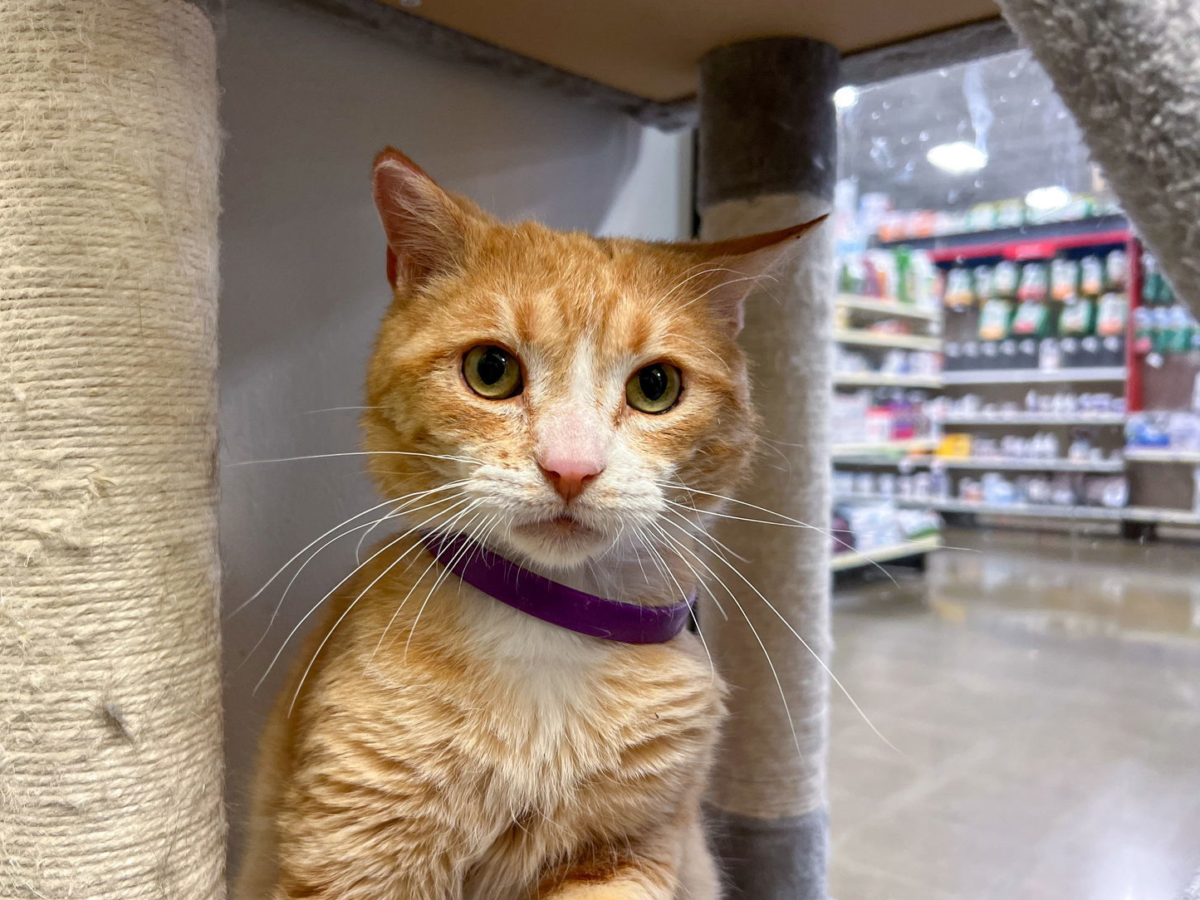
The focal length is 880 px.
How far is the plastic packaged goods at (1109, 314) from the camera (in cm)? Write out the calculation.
Edges: (1111, 292), (1111, 335)
True size ≈ 22.3 cm
Size in the image = 335 - 292 = 43 px
Distance from the camera = focal length · true size / size in the image = 880 · 22.3 / 43 = 456.4 cm
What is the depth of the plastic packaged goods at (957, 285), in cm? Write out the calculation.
Edges: (959, 264), (959, 311)
True size ≈ 27.4 cm
Size in the image = 311 - 264 = 47 px
Distance from the camera = focal length · true size / size in the image = 880 · 27.4 / 47 = 513.0 cm
